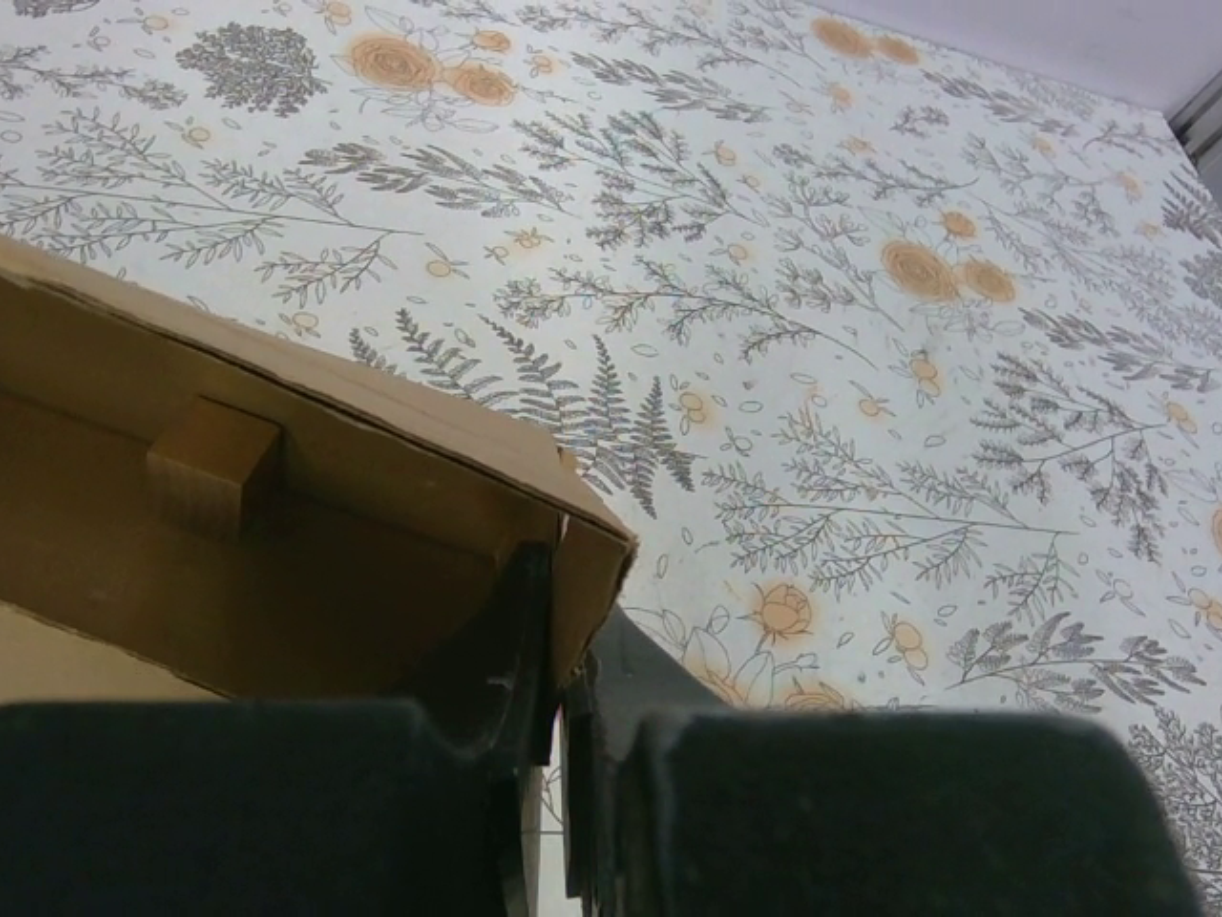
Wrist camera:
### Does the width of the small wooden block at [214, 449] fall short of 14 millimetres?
no

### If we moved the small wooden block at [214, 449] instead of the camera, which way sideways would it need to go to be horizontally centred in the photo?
right

